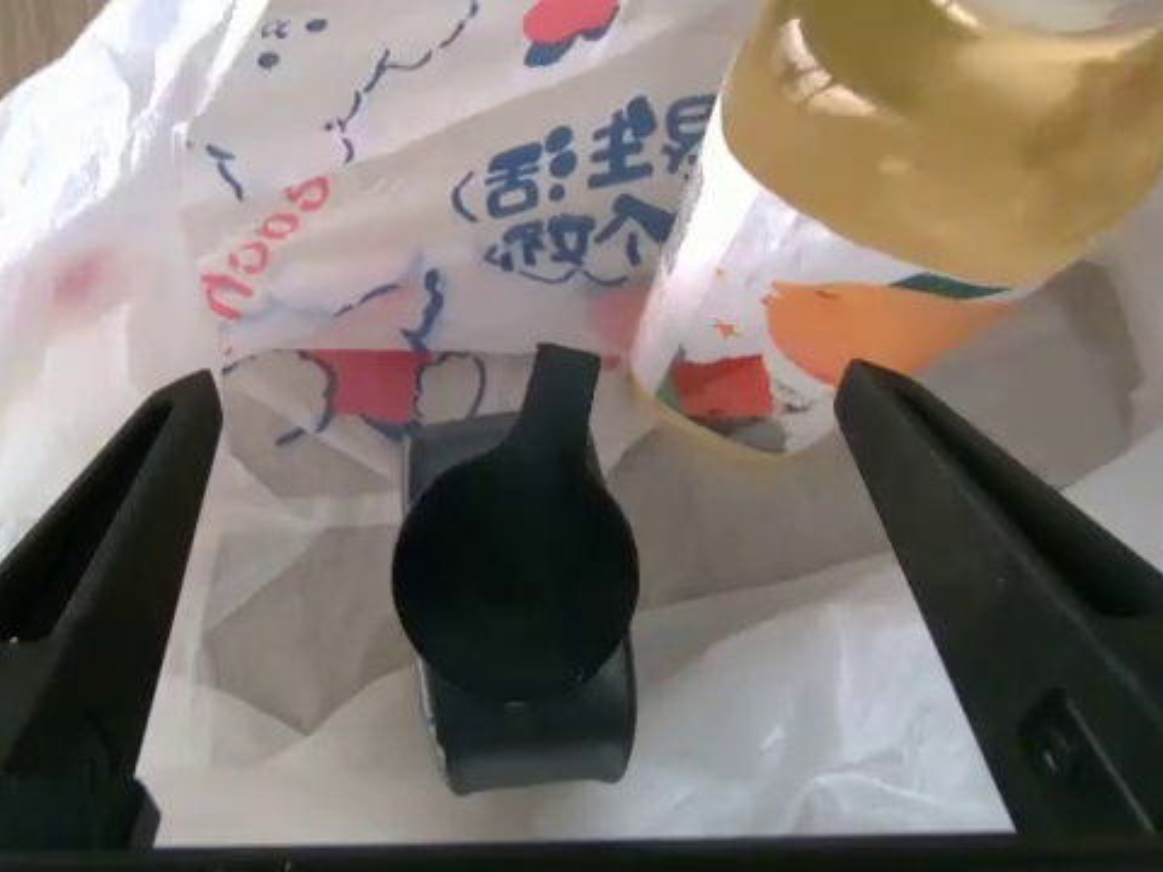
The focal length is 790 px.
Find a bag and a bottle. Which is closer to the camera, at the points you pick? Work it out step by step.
Bag: pixel (323, 197), depth ≈ 21.1 cm
Bottle: pixel (946, 134), depth ≈ 10.6 cm
Depths: 10.6 < 21.1
Answer: bottle
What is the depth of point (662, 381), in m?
0.205
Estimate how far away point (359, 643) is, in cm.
21.7
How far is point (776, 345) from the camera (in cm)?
16.0
